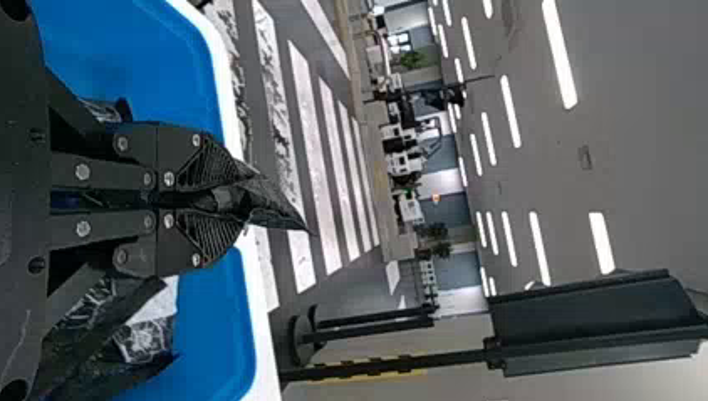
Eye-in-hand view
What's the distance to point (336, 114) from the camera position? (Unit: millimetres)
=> 4874 mm.
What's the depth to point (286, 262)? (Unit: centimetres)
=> 236.8 cm.
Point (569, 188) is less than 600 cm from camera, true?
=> Yes.
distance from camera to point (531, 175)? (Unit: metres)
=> 5.588 m.
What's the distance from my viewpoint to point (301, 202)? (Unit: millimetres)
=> 2911 mm.
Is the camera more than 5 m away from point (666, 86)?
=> No.
